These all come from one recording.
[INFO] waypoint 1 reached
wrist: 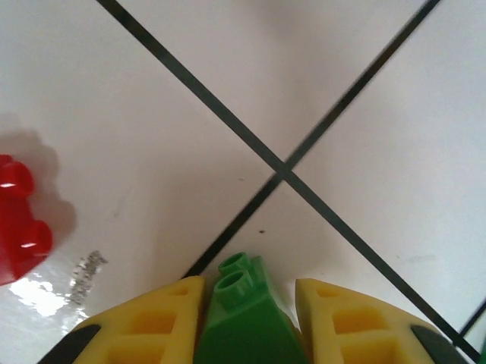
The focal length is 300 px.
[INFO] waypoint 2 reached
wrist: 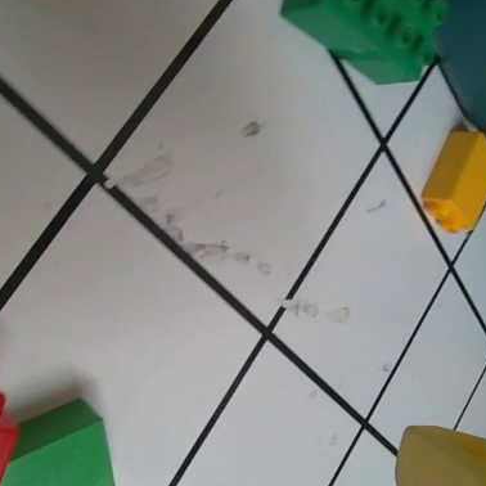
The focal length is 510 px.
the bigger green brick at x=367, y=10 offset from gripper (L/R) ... right 2.5 inches
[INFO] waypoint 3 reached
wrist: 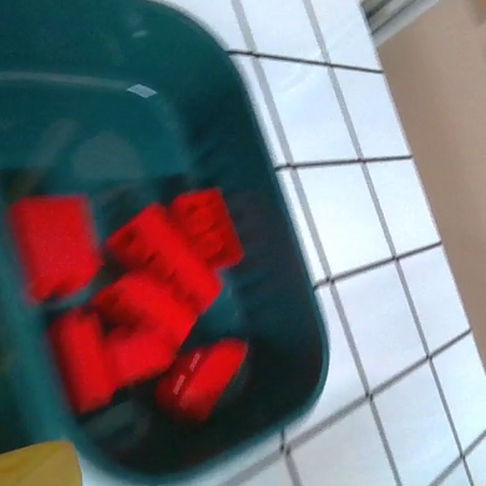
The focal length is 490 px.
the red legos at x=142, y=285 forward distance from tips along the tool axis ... 6.4 inches
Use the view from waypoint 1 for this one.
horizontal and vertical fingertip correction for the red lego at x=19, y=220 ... left 2.4 inches and up 1.1 inches
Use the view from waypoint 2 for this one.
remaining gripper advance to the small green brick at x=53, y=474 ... 1.4 inches
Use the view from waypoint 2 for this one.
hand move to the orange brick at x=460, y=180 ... right 5.3 inches, up 0.0 inches and forward 6.5 inches
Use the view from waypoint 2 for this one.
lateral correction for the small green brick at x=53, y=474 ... left 1.4 inches
